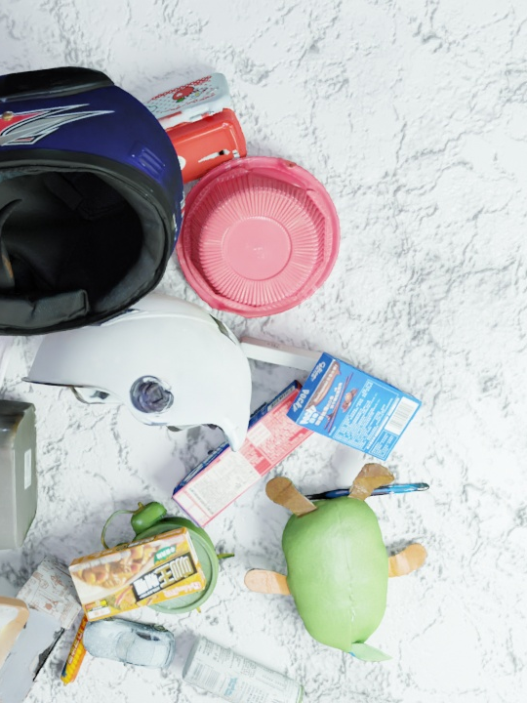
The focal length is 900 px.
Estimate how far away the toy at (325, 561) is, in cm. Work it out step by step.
Opposite edges: (370, 462), (370, 661)
Actual span across the view ≈ 23.9 cm
Apparent span = 661 - 462 = 199 px
Depth = focal length * actual span / apparent span = 900 * 23.9 / 199 = 108.1 cm
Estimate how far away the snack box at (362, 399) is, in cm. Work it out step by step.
Opposite edges: (302, 385), (402, 434)
Actual span across the view ≈ 12.8 cm
Apparent span = sqrt((402 - 302)^2 + (434 - 385)^2) = 111 px
Depth = focal length * actual span / apparent span = 900 * 12.8 / 111 = 103.8 cm
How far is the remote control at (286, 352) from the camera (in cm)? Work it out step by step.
Opposite edges: (240, 343), (319, 359)
Actual span across the view ≈ 9.6 cm
Apparent span = sqrt((319 - 240)^2 + (359 - 343)^2) = 81 px
Depth = focal length * actual span / apparent span = 900 * 9.6 / 81 = 106.7 cm
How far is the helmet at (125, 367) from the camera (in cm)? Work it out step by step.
Opposite edges: (34, 348), (250, 413)
Actual span across the view ≈ 25.2 cm
Apparent span = sqrt((250 - 34)^2 + (413 - 348)^2) = 226 px
Depth = focal length * actual span / apparent span = 900 * 25.2 / 226 = 100.4 cm
